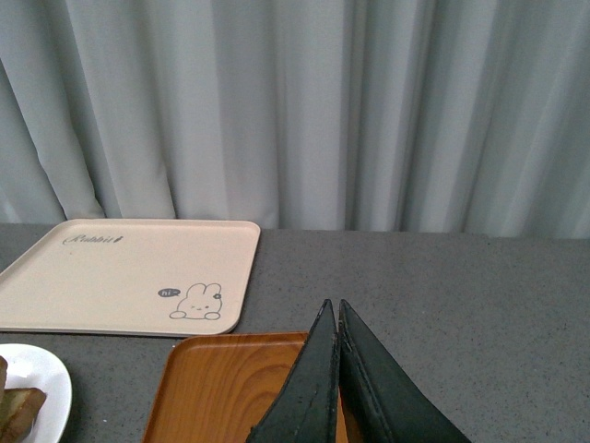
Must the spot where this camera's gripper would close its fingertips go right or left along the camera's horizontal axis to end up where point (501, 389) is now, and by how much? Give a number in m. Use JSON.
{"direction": "right", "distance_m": 0.214}

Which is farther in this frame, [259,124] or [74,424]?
[259,124]

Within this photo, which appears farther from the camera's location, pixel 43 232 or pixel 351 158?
pixel 43 232

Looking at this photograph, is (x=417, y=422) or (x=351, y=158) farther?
(x=351, y=158)

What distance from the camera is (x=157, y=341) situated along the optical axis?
45.6 cm

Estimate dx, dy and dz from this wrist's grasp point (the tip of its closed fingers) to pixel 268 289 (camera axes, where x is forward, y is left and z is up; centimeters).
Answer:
(43.8, 4.7, -7.0)

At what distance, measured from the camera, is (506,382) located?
1.310 ft

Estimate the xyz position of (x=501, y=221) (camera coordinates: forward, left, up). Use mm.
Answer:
(655, -371, 7)

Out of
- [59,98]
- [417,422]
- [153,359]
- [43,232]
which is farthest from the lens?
[43,232]

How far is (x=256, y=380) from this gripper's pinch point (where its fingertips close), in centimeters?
33.8

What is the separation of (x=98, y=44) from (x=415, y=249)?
1.882 ft

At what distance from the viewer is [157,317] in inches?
19.18

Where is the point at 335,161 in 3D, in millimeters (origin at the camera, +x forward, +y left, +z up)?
(606, -65, 107)

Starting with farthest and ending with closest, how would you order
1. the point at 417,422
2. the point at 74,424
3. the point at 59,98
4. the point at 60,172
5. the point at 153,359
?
the point at 60,172
the point at 59,98
the point at 153,359
the point at 74,424
the point at 417,422

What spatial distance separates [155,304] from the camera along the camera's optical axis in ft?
1.67

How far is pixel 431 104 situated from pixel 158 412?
22.37 inches

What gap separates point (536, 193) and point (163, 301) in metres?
0.63

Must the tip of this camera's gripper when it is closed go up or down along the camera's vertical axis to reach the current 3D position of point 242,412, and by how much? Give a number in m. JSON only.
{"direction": "down", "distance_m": 0.166}

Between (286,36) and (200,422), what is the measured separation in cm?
50.1

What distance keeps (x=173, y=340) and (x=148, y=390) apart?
0.237ft

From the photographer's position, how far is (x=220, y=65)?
0.52m

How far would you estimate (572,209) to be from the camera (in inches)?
25.22

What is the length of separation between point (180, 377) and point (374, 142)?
0.45 meters

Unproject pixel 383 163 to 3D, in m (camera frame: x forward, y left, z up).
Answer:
(0.616, -0.148, 0.104)

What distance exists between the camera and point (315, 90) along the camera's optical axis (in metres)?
0.55

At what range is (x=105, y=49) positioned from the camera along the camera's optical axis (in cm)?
50.8

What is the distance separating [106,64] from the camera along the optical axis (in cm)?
51.8
